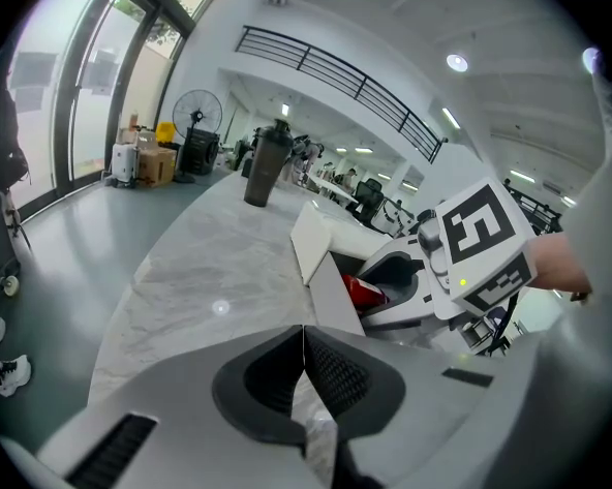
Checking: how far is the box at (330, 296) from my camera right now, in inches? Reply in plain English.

The estimated depth of the box at (330, 296) from the camera is 6.6 in.

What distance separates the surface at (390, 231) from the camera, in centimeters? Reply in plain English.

From the viewpoint of this photo, the surface at (390, 231) is 400.5 cm away.

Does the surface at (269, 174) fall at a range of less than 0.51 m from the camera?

Yes.

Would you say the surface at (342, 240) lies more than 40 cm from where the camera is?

No.

